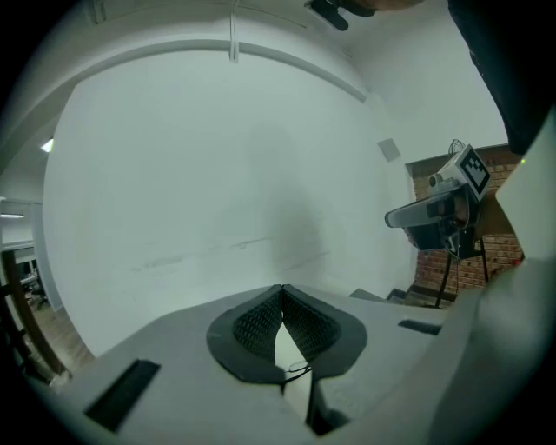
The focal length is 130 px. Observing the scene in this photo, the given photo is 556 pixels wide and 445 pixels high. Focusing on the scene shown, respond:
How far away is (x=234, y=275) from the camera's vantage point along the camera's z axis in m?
0.447

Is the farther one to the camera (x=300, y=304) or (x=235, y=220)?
(x=235, y=220)

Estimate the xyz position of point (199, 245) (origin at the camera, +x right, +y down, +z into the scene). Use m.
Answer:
(-0.269, 0.081, 0.399)

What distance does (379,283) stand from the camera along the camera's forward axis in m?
0.913

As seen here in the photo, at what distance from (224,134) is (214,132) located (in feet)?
0.132

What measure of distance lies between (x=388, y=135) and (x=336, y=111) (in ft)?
2.061

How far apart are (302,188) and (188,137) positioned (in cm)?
50.3

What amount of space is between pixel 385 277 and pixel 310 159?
1229 mm

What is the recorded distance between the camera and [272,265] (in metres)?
0.508

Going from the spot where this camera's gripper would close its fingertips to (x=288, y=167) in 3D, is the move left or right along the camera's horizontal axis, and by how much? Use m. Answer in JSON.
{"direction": "right", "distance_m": 0.033}

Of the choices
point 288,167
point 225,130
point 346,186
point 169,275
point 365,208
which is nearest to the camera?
point 169,275

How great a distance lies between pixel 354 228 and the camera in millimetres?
731

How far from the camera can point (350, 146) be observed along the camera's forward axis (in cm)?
74.7

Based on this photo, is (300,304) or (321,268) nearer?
(300,304)

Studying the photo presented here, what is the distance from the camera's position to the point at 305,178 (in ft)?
1.901

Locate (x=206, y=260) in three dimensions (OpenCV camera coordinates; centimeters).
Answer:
(-25.0, 13.3, 40.7)

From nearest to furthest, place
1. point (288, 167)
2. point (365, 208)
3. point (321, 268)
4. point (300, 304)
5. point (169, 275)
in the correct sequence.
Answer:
point (300, 304)
point (169, 275)
point (288, 167)
point (321, 268)
point (365, 208)

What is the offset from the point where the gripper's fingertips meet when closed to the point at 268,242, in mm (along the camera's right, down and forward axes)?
(-52, 30, 392)

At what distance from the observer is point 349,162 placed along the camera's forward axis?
73.0 cm

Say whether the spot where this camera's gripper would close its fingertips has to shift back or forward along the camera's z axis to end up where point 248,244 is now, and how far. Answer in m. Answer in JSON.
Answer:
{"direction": "forward", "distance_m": 0.361}

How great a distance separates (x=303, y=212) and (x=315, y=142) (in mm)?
383

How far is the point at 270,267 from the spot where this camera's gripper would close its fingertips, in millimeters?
417

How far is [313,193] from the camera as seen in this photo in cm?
59.7

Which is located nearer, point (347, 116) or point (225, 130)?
point (225, 130)

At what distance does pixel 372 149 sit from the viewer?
35.04 inches

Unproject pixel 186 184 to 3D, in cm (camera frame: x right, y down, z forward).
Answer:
(-31.2, -12.4, 37.8)

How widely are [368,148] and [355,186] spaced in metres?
0.460
